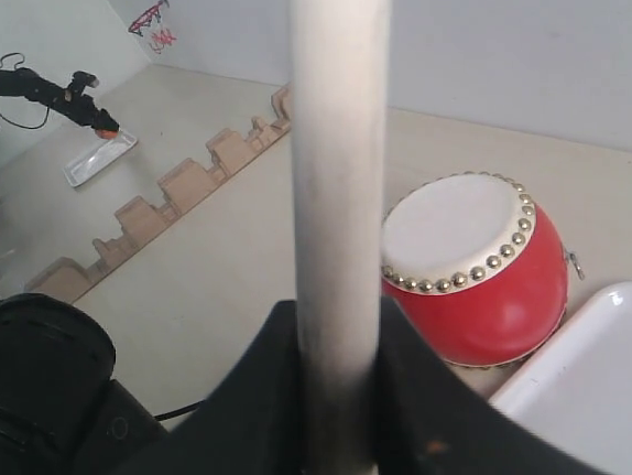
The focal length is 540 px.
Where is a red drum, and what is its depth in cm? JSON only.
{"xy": [470, 265], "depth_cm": 35.5}
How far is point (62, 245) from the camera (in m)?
1.013
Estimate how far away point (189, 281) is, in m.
0.707
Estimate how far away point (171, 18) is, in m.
1.352
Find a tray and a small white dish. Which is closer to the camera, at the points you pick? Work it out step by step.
Tray: pixel (603, 387), depth ~ 36.1 cm
Small white dish: pixel (96, 155), depth ~ 134.1 cm
Comparison: 36.1 < 134.1
Answer: tray
